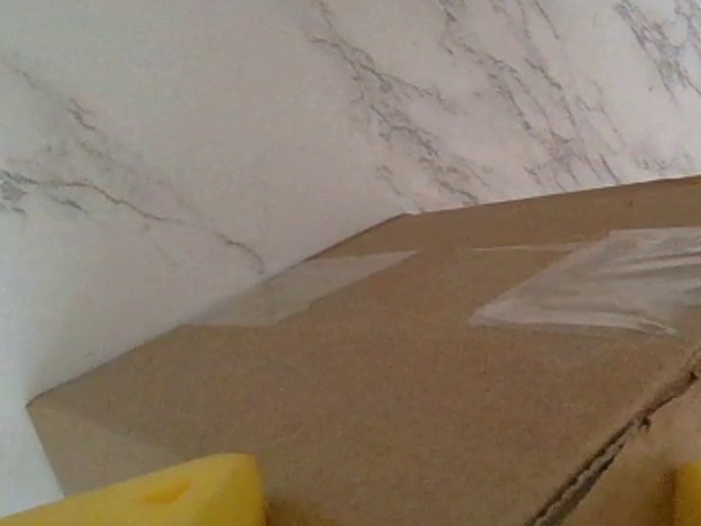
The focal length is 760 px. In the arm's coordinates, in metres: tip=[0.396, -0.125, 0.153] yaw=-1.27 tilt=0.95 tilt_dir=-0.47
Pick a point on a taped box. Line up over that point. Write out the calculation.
Taped box: at (468, 394)
Going straight down, the gripper lands at: (467, 497)
Gap right in the image ≈ 0.006 m
Gap up in the image ≈ 0.012 m
Image right, in the arm's axes = (cos(yaw), sin(yaw)) = (cos(-1.27), sin(-1.27)) = (0.296, -0.955)
Image up, in the arm's axes = (-sin(yaw), cos(yaw)) = (0.955, 0.296)
Move = gap right · image right + gap up · image up = 0.006 · (0.296, -0.955) + 0.012 · (0.955, 0.296) = (0.013, -0.002) m
Target = tip + move = (0.396, -0.125) + (0.013, -0.002) = (0.409, -0.127) m
Distance to move = √(0.013² + (-0.002)²) = 0.013 m
Lined up before moving (within 0.02 m)? 0.013 < 0.02, so yes
